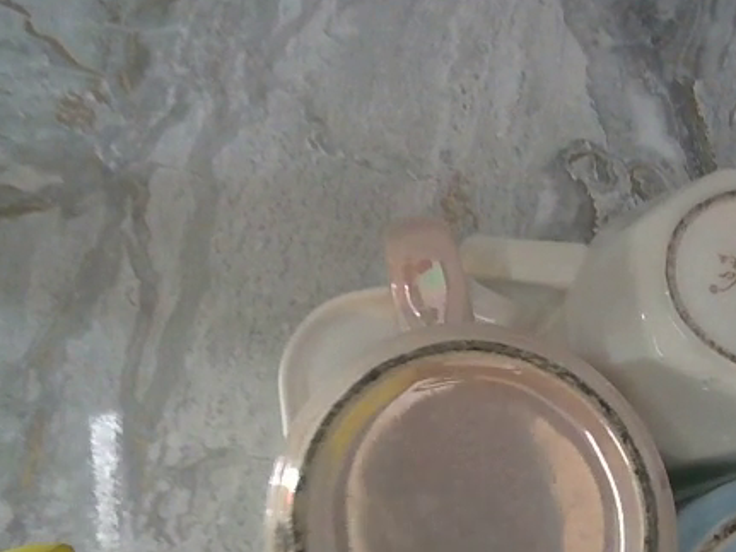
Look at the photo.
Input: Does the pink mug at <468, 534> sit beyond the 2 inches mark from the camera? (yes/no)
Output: Yes.
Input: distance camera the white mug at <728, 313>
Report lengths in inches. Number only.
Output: 5.8
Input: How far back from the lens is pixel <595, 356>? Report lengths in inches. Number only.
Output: 6.6
